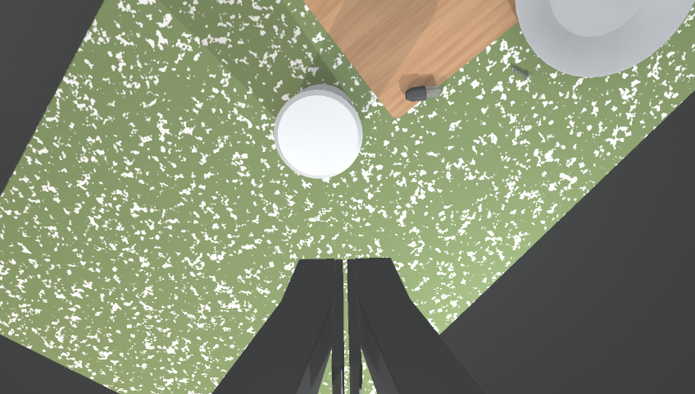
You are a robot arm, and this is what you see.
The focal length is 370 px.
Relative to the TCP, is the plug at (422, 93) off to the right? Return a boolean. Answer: true
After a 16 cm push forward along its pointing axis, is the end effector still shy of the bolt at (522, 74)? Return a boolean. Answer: true
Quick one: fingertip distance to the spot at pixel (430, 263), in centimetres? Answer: 39 cm
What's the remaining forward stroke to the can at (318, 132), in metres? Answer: 0.21 m
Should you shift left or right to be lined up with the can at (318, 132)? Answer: left
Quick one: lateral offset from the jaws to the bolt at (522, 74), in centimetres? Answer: right by 19 cm
